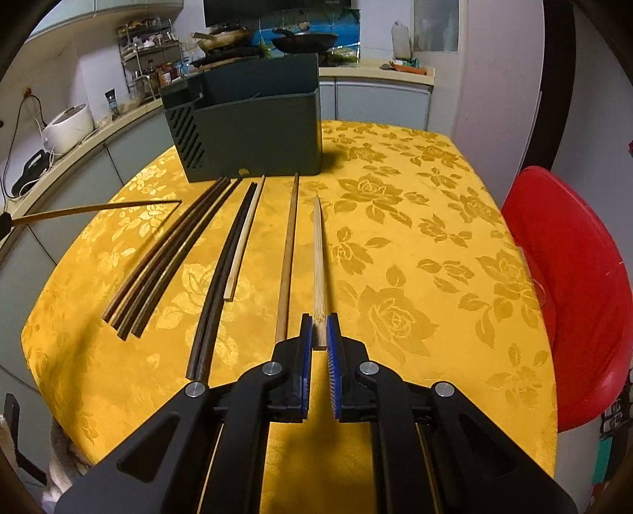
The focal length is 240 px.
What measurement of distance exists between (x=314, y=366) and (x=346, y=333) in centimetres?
3.3

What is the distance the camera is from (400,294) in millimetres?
185

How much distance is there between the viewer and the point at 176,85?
20.7 cm

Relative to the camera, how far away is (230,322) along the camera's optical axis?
175mm

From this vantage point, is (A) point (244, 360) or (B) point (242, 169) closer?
(A) point (244, 360)

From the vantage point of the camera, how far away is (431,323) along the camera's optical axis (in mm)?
166

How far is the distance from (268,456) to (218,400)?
89mm

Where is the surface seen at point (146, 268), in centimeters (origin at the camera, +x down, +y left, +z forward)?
(0.7, 18.3, 21.7)

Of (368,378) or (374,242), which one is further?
(374,242)

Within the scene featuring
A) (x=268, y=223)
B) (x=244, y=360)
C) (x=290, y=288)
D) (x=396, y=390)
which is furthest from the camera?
(x=268, y=223)

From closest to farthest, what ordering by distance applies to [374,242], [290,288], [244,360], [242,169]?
[244,360]
[290,288]
[374,242]
[242,169]

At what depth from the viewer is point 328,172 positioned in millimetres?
316

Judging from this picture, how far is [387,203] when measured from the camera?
26.4 centimetres

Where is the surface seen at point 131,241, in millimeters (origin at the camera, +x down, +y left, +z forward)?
(-27, 239, 249)

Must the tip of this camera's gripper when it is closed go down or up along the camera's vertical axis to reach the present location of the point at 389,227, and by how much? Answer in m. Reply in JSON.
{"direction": "up", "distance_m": 0.072}

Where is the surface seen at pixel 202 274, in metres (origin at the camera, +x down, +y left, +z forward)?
(0.011, 0.105, 0.208)

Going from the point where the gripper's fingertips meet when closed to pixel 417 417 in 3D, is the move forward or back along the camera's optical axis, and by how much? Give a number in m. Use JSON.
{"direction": "back", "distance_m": 0.071}

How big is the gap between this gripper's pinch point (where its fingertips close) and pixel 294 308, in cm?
5.5

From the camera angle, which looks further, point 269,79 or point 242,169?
point 242,169

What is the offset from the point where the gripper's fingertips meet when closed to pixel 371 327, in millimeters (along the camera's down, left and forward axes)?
(11, -39, 38)

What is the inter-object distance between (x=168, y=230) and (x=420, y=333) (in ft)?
0.930

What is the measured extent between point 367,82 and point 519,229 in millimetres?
749

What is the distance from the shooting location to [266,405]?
6.0 cm

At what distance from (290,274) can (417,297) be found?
10.7cm

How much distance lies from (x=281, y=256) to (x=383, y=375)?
0.536 ft

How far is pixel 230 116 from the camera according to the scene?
0.815 feet

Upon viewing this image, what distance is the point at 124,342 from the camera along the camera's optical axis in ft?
0.520
